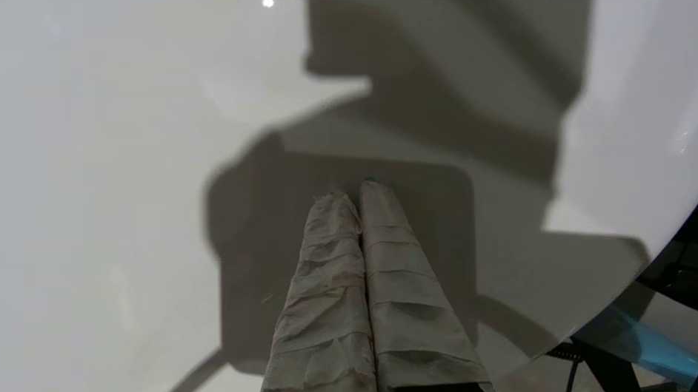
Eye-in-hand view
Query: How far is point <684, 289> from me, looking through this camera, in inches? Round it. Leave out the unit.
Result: 19
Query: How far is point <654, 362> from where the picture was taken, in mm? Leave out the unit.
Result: 483
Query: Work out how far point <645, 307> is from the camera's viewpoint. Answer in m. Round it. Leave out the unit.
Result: 0.45
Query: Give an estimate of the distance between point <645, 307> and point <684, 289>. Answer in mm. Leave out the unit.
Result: 60
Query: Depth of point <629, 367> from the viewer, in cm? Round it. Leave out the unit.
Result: 51
